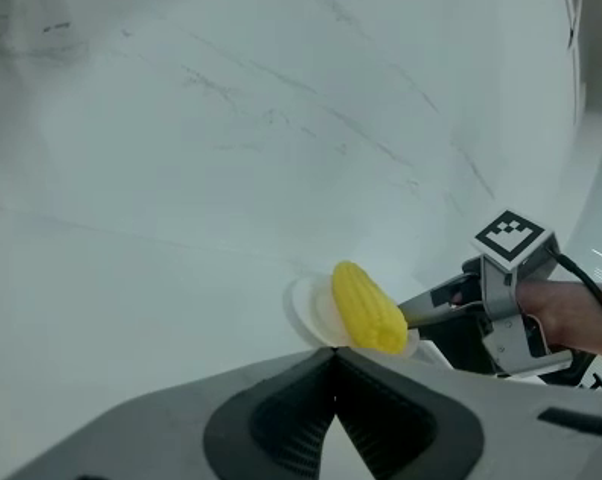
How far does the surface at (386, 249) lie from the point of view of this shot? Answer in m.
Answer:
I'd say 0.437 m.
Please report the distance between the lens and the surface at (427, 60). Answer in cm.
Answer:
The camera is 26.7 cm from the surface at (427, 60).
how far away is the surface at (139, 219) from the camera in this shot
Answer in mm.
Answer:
About 222 mm.
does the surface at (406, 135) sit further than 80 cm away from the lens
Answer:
no
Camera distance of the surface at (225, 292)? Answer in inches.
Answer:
The surface at (225, 292) sits about 8.7 in away.
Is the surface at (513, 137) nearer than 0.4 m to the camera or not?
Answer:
no
